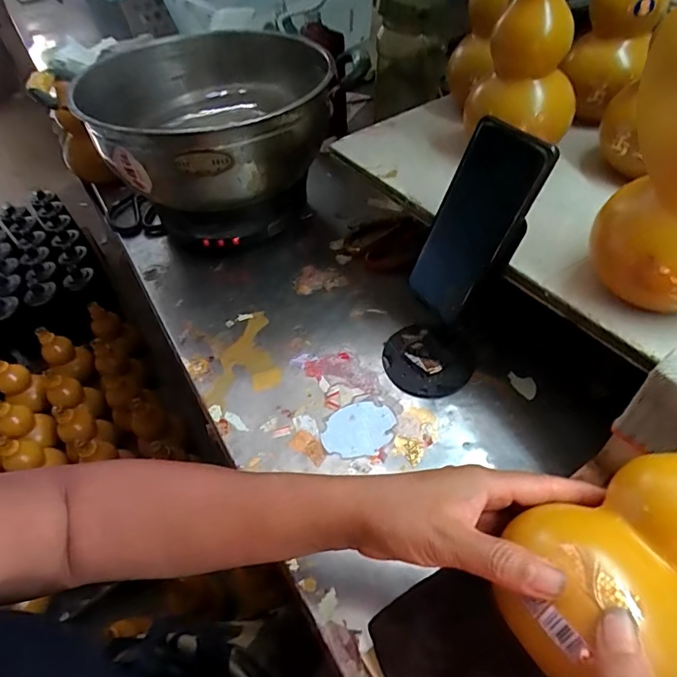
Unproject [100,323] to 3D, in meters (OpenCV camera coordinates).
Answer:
(-0.545, -0.034, 1.089)

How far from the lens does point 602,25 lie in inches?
18.60

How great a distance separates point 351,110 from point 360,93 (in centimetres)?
4.5

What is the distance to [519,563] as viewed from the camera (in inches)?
9.24

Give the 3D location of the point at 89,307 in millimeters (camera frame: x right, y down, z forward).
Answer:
(-552, -68, 1057)

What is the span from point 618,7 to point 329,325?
420 mm

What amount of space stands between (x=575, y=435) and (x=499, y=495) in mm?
212

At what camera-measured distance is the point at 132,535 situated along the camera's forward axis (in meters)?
0.31

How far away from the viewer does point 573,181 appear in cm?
46.5

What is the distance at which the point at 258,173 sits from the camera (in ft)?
1.74

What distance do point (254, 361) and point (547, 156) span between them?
33.4 cm

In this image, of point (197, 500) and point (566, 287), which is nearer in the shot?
point (197, 500)

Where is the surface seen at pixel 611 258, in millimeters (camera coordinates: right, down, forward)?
(191, -56, 333)

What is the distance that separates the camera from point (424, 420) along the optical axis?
45.1 centimetres

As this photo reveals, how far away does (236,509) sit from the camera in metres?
0.30

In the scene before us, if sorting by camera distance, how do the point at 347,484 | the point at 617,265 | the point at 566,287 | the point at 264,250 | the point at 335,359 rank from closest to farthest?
the point at 347,484 → the point at 617,265 → the point at 566,287 → the point at 335,359 → the point at 264,250

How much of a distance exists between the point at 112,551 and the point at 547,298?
1.183 feet

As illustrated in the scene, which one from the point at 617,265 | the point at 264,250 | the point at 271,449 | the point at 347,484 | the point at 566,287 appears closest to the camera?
the point at 347,484

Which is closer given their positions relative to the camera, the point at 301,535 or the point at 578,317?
the point at 301,535

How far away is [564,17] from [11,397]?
115.3 centimetres

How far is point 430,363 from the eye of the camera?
1.576 feet

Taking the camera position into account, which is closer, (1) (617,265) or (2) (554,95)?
(1) (617,265)

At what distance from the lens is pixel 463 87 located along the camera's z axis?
1.788 ft
